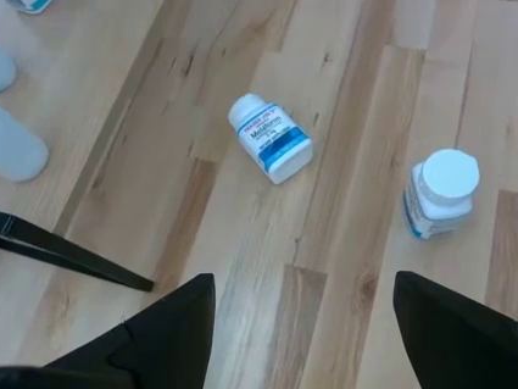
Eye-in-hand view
If a vertical line swept across the image from right to left, which would it hit last: the small pale-capped medicine bottle near (273, 139) or the white cap near (450, 176)?
A) the white cap
B) the small pale-capped medicine bottle

B

After the wrist spins the camera 180 degrees about its viewing axis, where does the white cap near (450, 176) appear, right or left?
A) right
B) left

B

